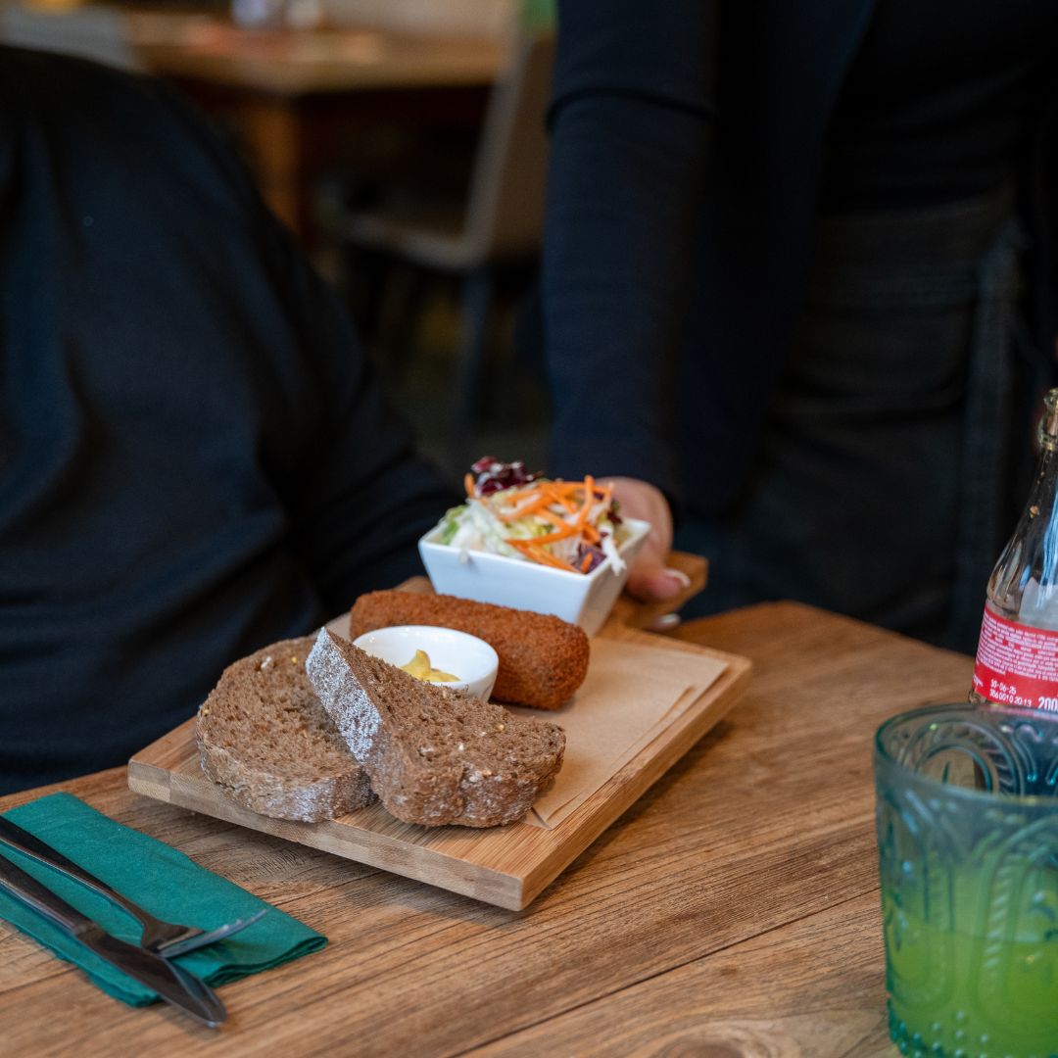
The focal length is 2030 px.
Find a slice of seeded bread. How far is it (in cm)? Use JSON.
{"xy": [432, 741], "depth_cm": 86.5}
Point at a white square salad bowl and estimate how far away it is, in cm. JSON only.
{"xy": [531, 578], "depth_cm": 103.0}
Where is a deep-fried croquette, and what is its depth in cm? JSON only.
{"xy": [505, 630], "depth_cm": 98.0}
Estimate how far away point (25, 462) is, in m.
1.089
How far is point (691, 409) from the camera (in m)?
1.405
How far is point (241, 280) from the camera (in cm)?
120.7
